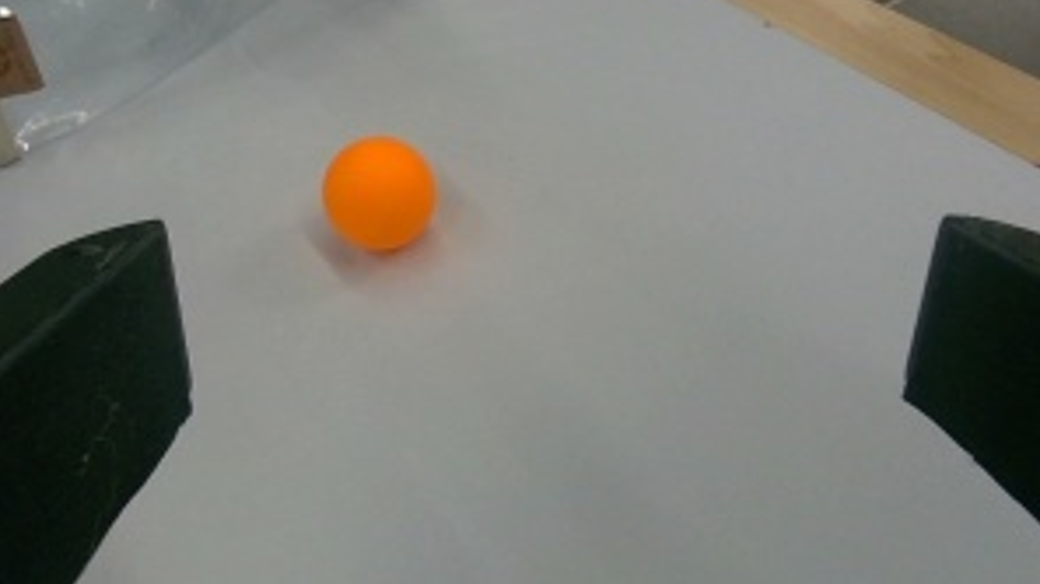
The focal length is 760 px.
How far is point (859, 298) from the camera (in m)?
0.270
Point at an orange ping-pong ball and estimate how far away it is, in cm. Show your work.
Location: (376, 176)
Opposite edges: (323, 194), (435, 194)
Span in the image = 435 - 323 = 112 px
Actual span ≈ 3.9 cm
Depth = focal length × actual span / span in the image = 760 × 3.9 / 112 = 26.5 cm
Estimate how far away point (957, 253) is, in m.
0.083
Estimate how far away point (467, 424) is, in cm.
23.6
